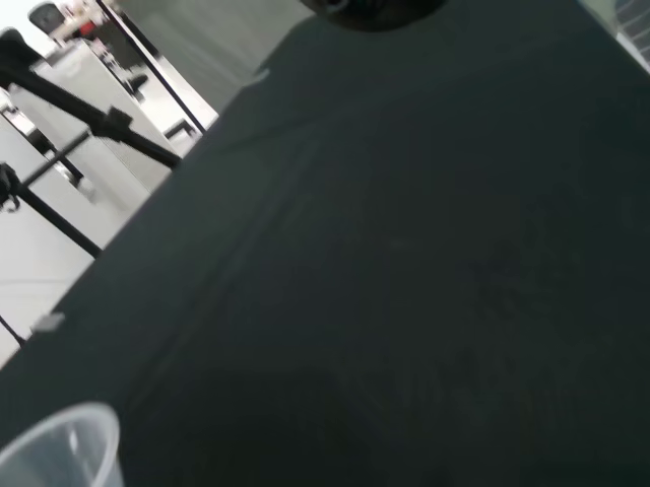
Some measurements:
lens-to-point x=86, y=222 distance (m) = 2.498
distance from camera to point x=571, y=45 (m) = 0.442
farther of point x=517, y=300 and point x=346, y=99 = point x=346, y=99
